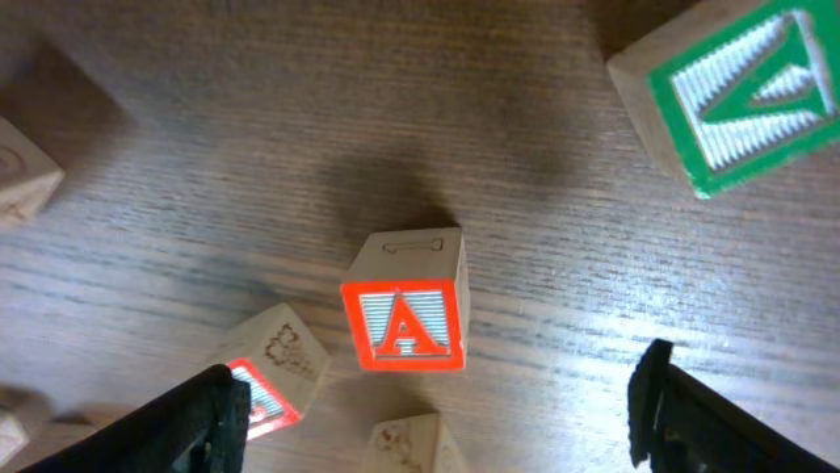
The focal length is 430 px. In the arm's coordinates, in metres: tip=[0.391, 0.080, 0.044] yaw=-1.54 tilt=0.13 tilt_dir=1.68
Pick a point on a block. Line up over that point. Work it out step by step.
Block: pixel (407, 281)
Spot straight below the gripper: (426, 334)
Error right in the image ≈ -0.005 m
Error up in the image ≈ 0.016 m
Image right, in the arm's axes = (cos(yaw), sin(yaw)) = (cos(-1.54), sin(-1.54)) = (0.031, -1.000)
Image up, in the arm's axes = (-sin(yaw), cos(yaw)) = (1.000, 0.031)
Move = error right × image right + error up × image up = -0.005 × (0.031, -1.000) + 0.016 × (1.000, 0.031) = (0.016, 0.005) m
New position = tip + move = (0.391, 0.080) + (0.016, 0.005) = (0.407, 0.085) m
Distance to move = √(0.016² + 0.005²) = 0.017 m
Already lined up (within 0.02 m)? 0.017 < 0.02, so yes
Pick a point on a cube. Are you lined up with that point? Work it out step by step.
Cube: pixel (272, 352)
Spot straight below the gripper: (426, 334)
Error right in the image ≈ -0.051 m
Error up in the image ≈ -0.021 m
Image right, in the arm's axes = (cos(yaw), sin(yaw)) = (cos(-1.54), sin(-1.54)) = (0.031, -1.000)
Image up, in the arm's axes = (-sin(yaw), cos(yaw)) = (1.000, 0.031)
Move = error right × image right + error up × image up = -0.051 × (0.031, -1.000) + (-0.021) × (1.000, 0.031) = (-0.023, 0.050) m
New position = tip + move = (0.391, 0.080) + (-0.023, 0.050) = (0.368, 0.130) m
Distance to move = √((-0.023)² + 0.050²) = 0.055 m
Lined up (within 0.02 m)? 0.055 ≥ 0.02, so no
